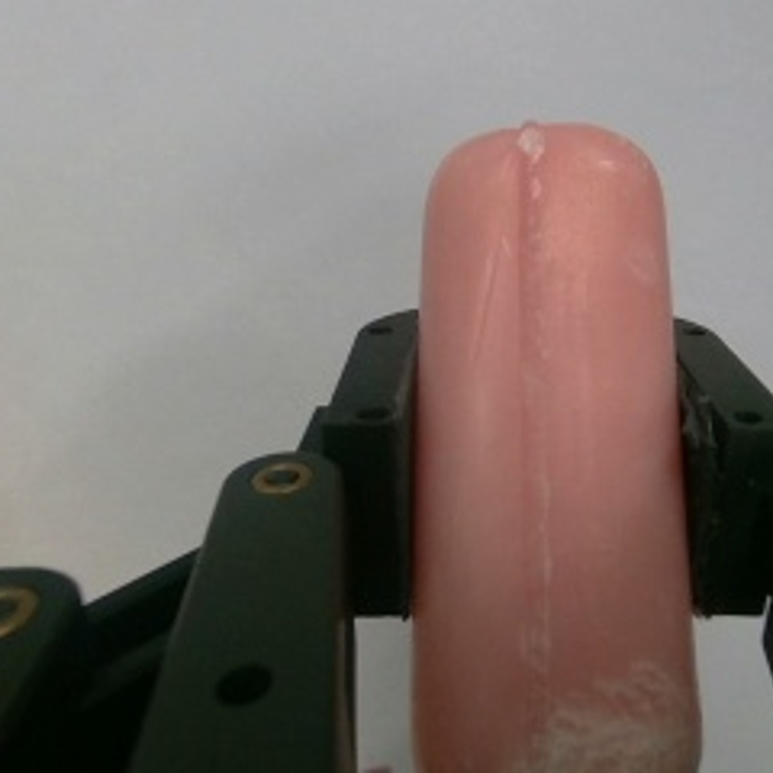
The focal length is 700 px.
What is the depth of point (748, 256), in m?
0.211
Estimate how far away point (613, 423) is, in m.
0.079
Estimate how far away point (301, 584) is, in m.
0.061
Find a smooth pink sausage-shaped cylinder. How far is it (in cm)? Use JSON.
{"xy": [555, 661], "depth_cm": 7.2}
